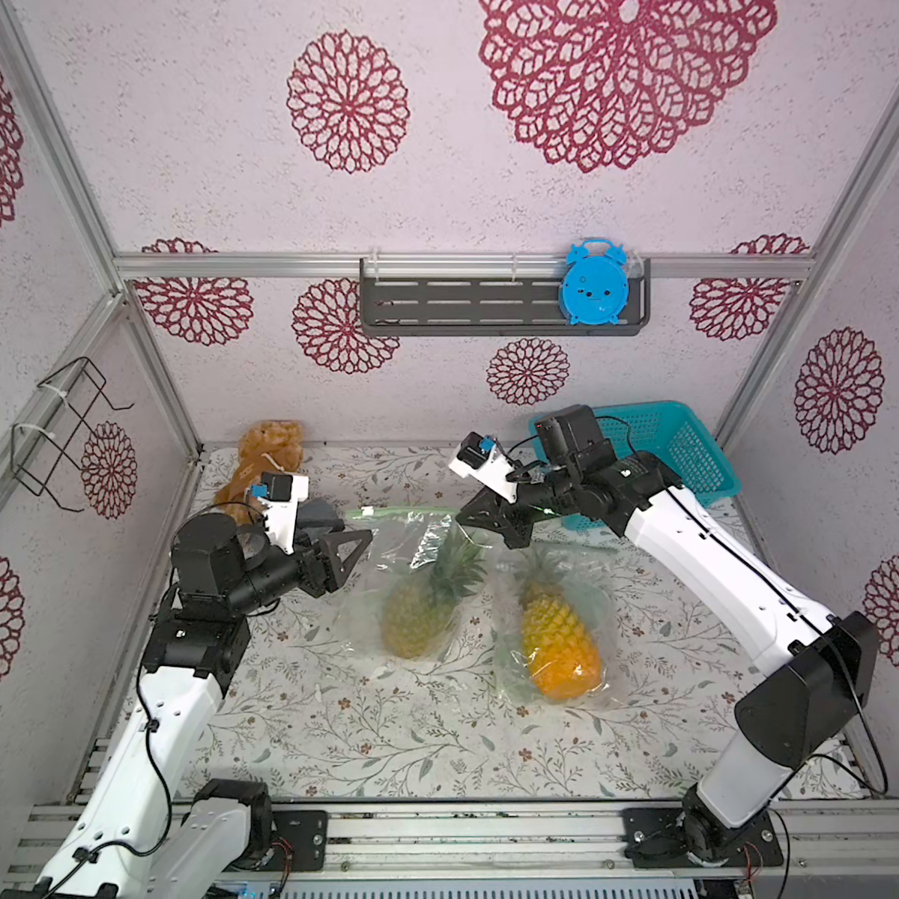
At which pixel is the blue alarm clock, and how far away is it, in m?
(594, 286), 0.902 m
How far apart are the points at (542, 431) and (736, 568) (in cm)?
24.4
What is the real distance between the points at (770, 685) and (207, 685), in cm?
48.7
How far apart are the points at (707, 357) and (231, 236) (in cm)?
92.1
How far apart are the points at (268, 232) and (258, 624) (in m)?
0.66
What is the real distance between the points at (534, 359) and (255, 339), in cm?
55.0
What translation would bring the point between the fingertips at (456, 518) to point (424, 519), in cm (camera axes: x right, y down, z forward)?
-4.4, 0.1, -1.5
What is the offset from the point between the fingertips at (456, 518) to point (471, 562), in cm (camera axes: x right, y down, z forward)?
2.3, 6.6, 4.4
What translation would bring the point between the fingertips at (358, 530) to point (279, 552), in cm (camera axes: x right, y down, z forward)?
-8.1, 2.0, -7.8
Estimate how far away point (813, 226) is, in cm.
91.8
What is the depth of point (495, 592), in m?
1.00
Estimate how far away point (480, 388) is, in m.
1.18
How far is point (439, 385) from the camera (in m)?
1.17
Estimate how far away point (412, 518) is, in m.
0.73
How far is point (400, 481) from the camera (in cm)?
118.2
